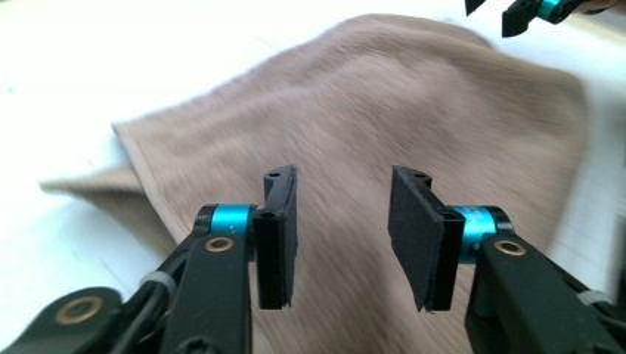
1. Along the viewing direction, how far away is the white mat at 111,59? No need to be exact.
28 cm.
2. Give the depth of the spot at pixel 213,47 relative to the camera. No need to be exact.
Close to 32 cm.
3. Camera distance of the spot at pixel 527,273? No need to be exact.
6 cm or so.
